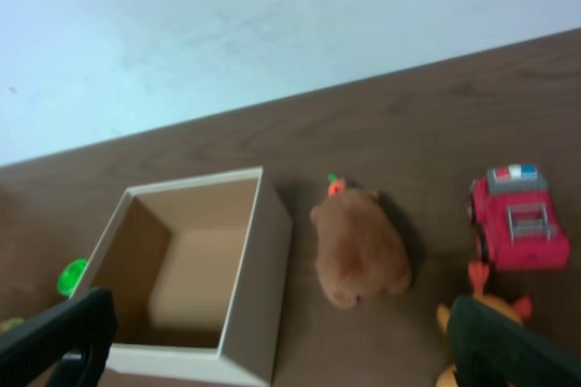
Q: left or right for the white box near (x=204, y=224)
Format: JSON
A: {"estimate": "left"}
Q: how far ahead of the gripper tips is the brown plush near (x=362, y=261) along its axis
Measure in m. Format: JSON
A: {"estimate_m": 0.175}
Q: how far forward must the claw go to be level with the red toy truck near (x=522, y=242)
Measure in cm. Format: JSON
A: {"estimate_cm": 15.3}
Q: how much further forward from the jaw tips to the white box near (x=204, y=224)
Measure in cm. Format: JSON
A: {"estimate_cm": 32.6}
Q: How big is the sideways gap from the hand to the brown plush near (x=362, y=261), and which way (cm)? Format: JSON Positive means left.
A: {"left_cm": -7.2}
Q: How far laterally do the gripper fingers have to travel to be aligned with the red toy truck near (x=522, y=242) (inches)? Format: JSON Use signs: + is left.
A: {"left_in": -7.3}
